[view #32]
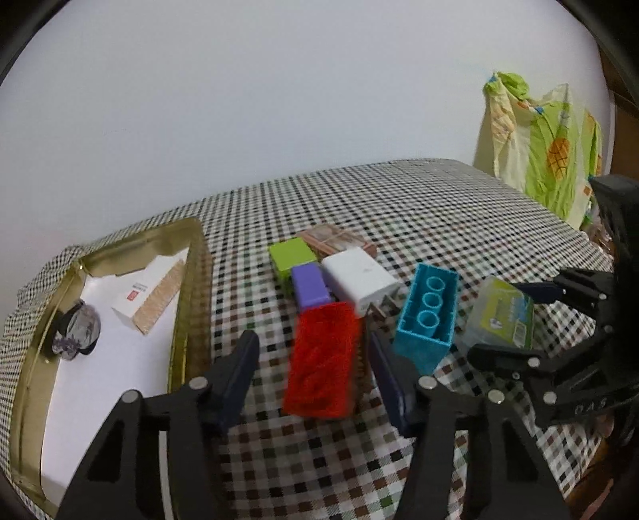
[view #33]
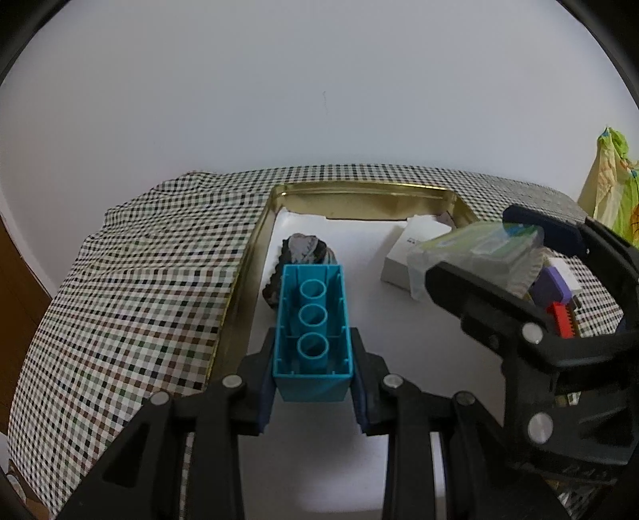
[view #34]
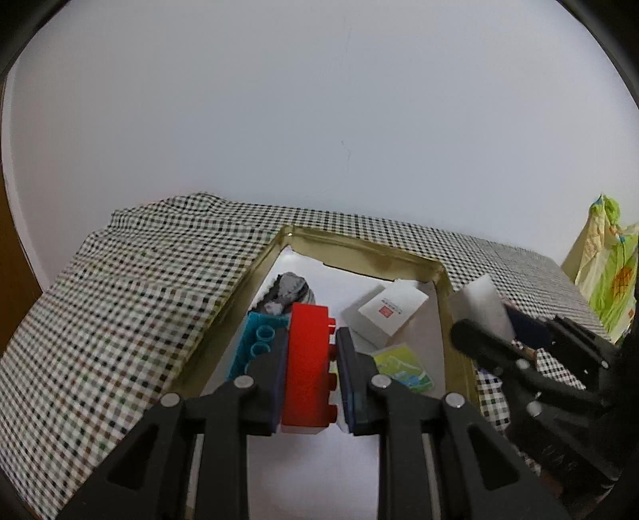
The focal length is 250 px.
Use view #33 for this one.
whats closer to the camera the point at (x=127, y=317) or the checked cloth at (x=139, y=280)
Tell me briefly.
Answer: I'd say the point at (x=127, y=317).
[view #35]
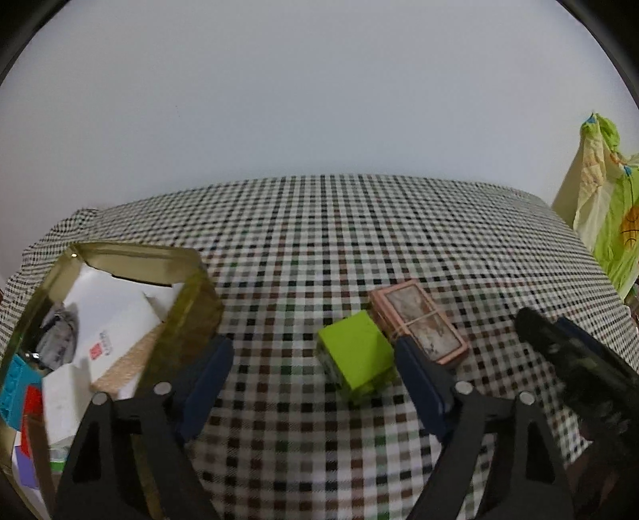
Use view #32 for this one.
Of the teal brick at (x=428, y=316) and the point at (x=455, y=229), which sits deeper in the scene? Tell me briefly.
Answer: The point at (x=455, y=229), I'd say.
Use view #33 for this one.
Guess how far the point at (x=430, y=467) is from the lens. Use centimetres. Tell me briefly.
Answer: About 4.0cm.
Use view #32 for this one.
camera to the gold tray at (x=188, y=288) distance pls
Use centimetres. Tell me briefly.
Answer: Its depth is about 15.0cm.
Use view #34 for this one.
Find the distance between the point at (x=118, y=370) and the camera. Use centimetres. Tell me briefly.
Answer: Approximately 15.0cm.
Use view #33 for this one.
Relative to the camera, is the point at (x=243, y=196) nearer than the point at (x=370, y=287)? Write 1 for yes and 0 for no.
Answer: 0
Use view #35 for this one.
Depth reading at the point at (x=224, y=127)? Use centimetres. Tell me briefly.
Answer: Close to 27.4cm.
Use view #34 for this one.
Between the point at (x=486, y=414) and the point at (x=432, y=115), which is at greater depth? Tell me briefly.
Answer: That would be the point at (x=432, y=115).
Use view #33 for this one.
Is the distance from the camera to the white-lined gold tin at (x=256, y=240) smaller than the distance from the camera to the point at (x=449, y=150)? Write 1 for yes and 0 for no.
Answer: 1
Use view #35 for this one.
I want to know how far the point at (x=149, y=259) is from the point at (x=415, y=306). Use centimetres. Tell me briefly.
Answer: About 19.3cm, straight-line.
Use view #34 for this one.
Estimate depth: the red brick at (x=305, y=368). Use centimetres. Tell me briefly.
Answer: Close to 10.4cm.
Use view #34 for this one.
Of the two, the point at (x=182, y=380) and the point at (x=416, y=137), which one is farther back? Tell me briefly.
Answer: The more distant is the point at (x=416, y=137).
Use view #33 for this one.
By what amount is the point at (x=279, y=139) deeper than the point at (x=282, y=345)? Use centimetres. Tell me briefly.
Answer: Estimated 27.5cm.
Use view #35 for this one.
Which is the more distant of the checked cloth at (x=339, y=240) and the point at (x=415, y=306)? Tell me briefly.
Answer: The checked cloth at (x=339, y=240), I'd say.
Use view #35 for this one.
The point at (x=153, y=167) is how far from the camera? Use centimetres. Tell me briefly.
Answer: 29.7cm or so.
